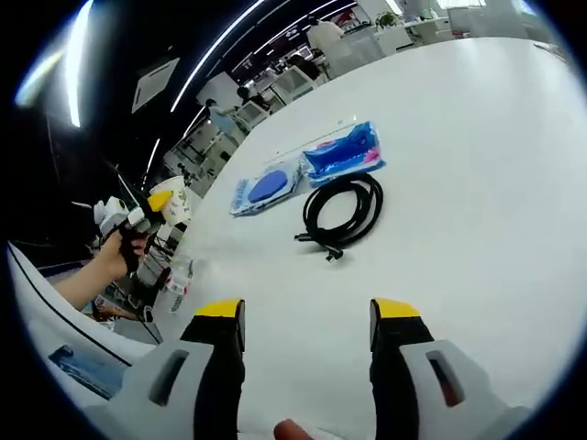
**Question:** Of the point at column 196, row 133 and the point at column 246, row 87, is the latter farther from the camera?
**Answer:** no

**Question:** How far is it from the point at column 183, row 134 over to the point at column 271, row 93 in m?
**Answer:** 3.14 meters

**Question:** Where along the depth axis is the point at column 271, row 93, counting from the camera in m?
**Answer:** 3.13 meters

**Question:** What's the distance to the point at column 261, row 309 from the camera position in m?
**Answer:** 0.22 meters

